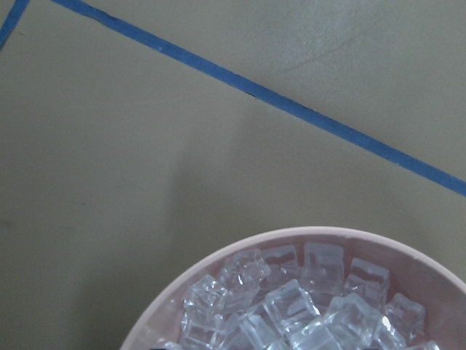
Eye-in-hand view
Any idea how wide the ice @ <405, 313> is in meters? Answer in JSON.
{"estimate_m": 0.025}
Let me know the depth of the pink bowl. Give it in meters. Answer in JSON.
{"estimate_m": 0.175}
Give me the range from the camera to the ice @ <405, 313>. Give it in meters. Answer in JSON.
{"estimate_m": 0.202}
